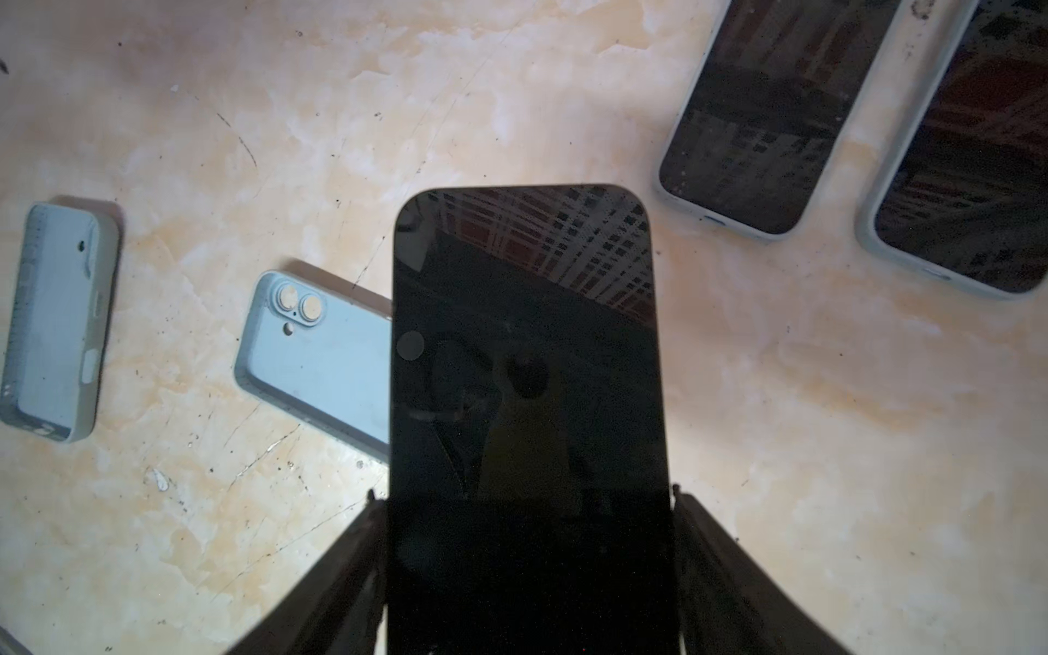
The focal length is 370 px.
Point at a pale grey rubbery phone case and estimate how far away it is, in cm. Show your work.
Pixel: (311, 364)
Edges: (299, 419), (355, 303)
Span in the image = sqrt((355 - 299)^2 + (419 - 303)^2) = 129 px
True span ≈ 7.6 cm
Depth = focal length * true span / span in the image = 370 * 7.6 / 129 = 21.8 cm
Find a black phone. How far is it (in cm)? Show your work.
Pixel: (962, 214)
Edges: (960, 39), (960, 285)
Span in the image = 285 - 39 = 246 px
True span ≈ 10.4 cm
Depth = focal length * true span / span in the image = 370 * 10.4 / 246 = 15.6 cm
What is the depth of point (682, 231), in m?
0.192
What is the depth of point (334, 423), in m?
0.223
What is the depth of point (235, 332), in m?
0.237
